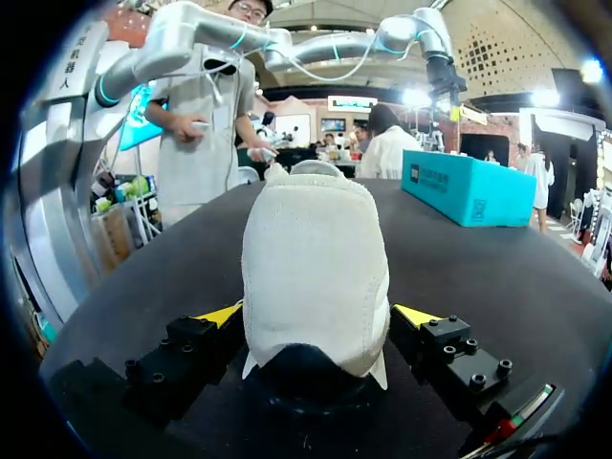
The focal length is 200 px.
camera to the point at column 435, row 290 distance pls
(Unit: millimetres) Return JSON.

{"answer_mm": 184}

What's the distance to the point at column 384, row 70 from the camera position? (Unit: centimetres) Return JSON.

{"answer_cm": 423.9}

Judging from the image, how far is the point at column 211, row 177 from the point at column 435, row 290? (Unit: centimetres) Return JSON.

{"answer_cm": 83.6}

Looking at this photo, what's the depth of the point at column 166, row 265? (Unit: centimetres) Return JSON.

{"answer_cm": 23.3}

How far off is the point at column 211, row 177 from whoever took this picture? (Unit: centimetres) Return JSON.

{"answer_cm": 72.1}

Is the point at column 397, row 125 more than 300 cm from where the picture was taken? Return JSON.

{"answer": false}

